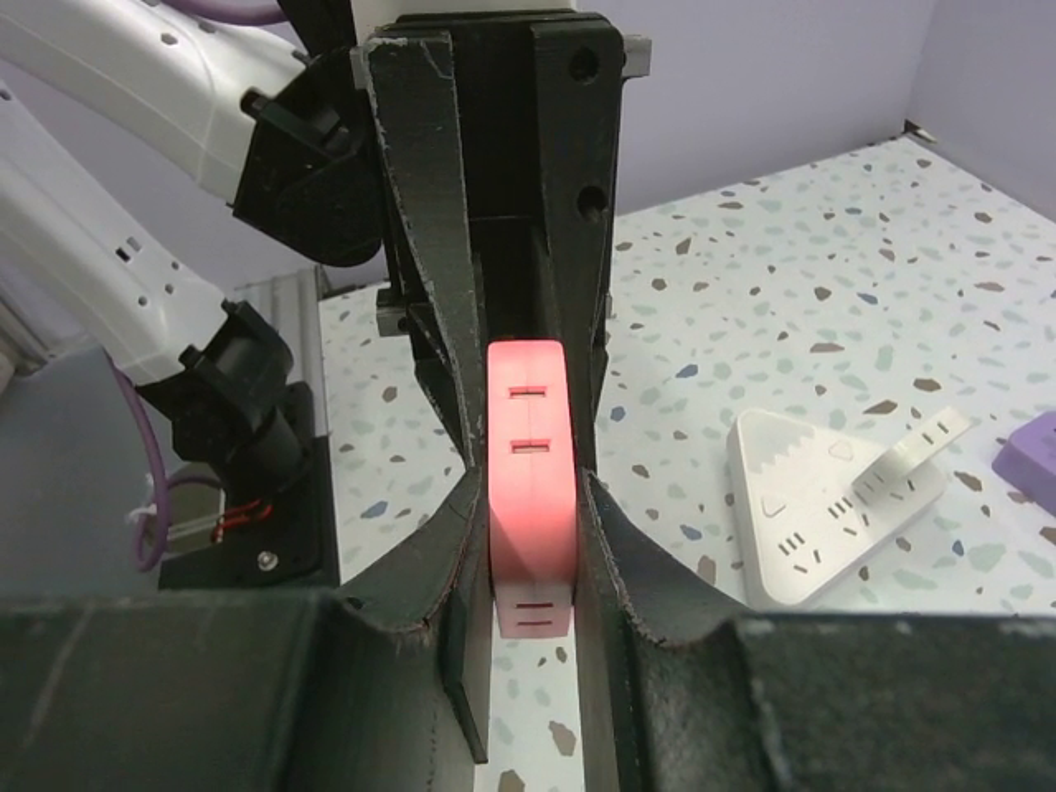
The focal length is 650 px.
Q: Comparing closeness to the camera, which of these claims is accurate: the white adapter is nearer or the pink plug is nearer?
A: The pink plug is nearer
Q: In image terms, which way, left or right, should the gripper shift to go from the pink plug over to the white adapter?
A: Right
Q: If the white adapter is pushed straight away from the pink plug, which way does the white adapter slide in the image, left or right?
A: Right
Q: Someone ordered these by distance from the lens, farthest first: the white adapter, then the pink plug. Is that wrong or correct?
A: Correct
